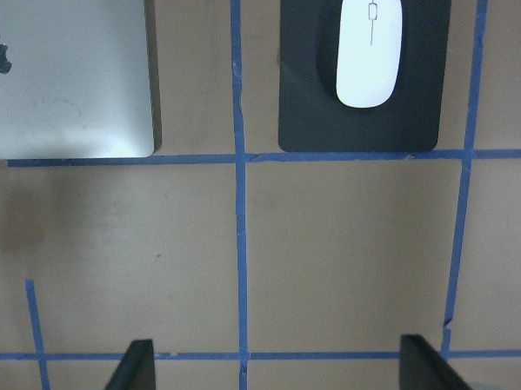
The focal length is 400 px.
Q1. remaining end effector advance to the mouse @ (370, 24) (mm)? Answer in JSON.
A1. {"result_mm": 232}

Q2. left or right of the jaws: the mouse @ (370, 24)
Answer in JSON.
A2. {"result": "right"}

